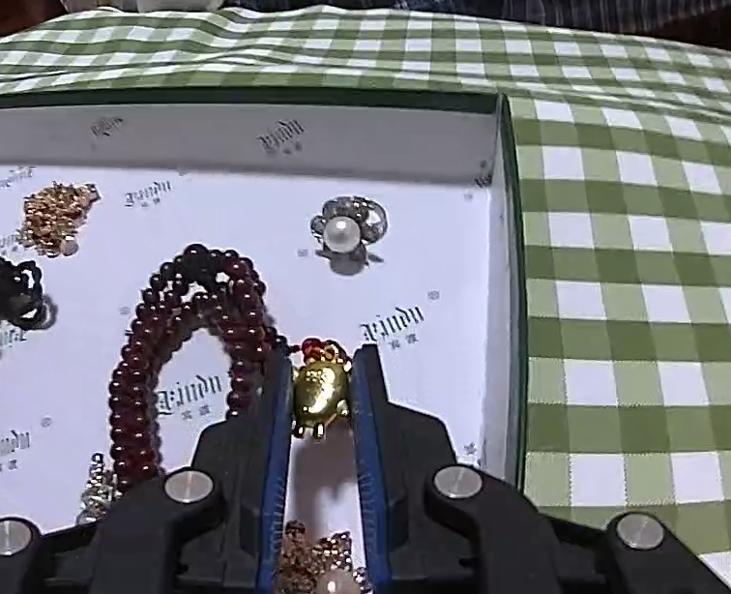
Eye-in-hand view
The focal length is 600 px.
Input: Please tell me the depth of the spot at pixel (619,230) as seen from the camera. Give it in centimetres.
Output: It's 18.8 centimetres away.
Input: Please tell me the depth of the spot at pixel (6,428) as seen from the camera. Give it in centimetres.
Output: It's 14.9 centimetres away.
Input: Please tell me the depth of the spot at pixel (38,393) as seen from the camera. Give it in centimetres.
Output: It's 15.7 centimetres away.
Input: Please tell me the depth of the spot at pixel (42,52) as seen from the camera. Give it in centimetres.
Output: It's 31.7 centimetres away.
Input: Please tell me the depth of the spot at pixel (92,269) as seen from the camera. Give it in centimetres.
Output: It's 18.7 centimetres away.
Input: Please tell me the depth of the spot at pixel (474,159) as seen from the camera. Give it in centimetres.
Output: It's 19.5 centimetres away.
